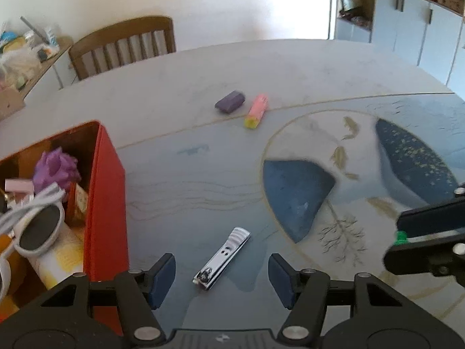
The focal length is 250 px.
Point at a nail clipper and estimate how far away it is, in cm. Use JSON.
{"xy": [222, 259], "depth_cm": 17.7}
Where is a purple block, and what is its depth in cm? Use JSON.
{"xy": [230, 101], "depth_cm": 29.8}
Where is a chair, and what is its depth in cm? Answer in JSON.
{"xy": [122, 45], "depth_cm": 87.8}
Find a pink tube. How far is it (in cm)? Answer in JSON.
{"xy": [256, 111], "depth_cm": 28.1}
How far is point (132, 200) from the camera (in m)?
0.228
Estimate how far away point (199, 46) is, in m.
1.033
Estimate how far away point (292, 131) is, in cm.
27.2
